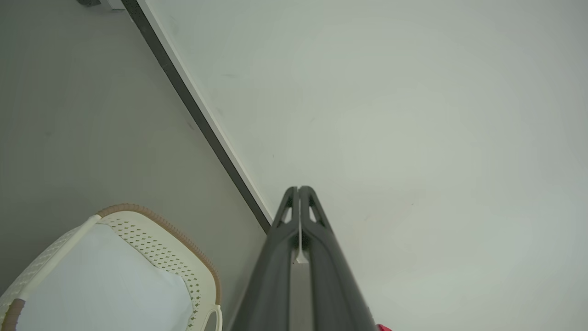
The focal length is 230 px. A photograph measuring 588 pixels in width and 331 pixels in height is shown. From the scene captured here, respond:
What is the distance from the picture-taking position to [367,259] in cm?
95.9

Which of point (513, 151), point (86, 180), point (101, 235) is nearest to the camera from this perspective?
point (101, 235)

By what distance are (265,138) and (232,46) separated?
0.908 feet

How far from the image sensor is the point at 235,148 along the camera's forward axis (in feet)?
2.520

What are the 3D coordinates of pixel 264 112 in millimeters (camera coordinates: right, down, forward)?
(-91, -195, 689)

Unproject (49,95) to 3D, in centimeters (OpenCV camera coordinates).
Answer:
(-45.2, -15.0, 38.7)

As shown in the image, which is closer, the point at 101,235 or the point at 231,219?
the point at 101,235

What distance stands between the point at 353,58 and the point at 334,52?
0.165 feet

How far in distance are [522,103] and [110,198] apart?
1029mm

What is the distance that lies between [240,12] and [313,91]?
0.272 meters

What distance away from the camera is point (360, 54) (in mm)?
570

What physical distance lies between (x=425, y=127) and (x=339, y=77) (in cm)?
28.8

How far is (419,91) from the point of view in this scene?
0.595 meters

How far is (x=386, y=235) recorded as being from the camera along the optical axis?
874 millimetres

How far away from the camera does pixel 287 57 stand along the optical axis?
0.598 m

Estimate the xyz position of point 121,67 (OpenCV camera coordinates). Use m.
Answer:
(-0.426, -0.270, 0.536)

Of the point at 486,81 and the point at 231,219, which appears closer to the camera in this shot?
the point at 486,81

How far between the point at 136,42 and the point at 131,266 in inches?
22.68

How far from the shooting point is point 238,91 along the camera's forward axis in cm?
66.5

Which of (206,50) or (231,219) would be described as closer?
(206,50)

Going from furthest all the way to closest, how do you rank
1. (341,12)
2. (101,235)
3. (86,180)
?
(341,12) → (86,180) → (101,235)

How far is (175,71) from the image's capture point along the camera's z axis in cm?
64.9

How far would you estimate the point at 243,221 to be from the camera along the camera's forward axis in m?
0.844
